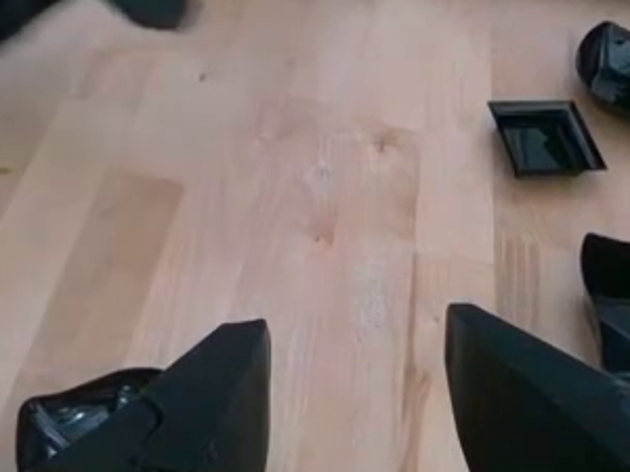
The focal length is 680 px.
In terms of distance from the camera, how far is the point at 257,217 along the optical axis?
1.294ft

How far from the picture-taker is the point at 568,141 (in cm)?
44.3

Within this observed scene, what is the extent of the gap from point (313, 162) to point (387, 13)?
16.7 cm

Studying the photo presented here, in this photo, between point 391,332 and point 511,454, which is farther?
point 391,332

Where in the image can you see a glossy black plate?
[85, 424]

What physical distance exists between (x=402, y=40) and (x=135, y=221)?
246mm

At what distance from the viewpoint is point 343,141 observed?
1.433ft

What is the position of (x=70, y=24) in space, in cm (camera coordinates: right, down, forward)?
(-17.5, -15.1, 47.2)

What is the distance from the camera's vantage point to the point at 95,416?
0.993 ft

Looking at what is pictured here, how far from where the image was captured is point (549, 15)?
21.34 inches

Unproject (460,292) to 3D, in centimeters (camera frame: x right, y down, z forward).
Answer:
(8.0, 3.1, 38.1)

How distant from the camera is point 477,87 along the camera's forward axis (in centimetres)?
48.2

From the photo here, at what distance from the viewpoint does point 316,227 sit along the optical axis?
0.39 m

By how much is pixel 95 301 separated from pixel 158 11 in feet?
0.50

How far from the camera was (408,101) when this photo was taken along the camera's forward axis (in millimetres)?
465

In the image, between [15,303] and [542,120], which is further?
[542,120]

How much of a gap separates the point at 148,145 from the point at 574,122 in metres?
0.28

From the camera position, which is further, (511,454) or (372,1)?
(372,1)
